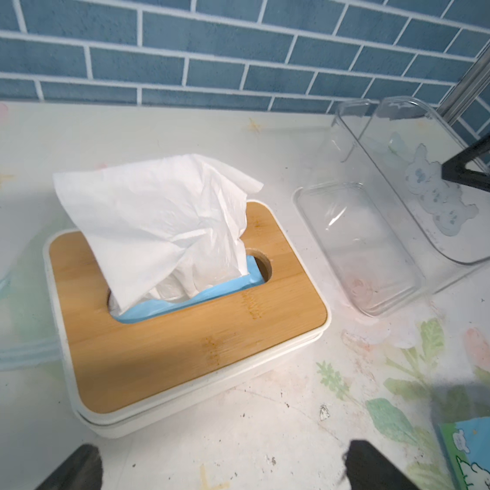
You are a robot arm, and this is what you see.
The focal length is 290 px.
On which side, left or right, of the fingers is the white tissue paper at column 156, row 213?
a) right b) left
=> b)
Along the approach direction, how far is the white tissue paper at column 156, row 213 past the fingertips?
a) 115 mm b) 45 mm c) 72 mm d) 184 mm
=> c)
Looking through the wrist camera, do I go up or down to face the white tissue paper at column 156, row 213 head-on?
a) down b) up
=> b)
